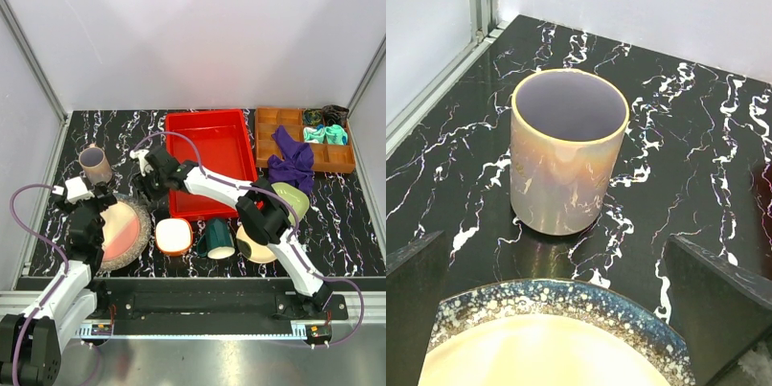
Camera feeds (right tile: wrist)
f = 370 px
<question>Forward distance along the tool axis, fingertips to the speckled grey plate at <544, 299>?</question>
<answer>41 mm.</answer>
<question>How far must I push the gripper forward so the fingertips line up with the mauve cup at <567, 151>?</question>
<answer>104 mm.</answer>
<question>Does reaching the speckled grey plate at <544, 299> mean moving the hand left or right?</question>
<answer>Left.</answer>
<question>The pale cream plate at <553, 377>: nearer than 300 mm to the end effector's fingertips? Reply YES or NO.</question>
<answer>YES.</answer>
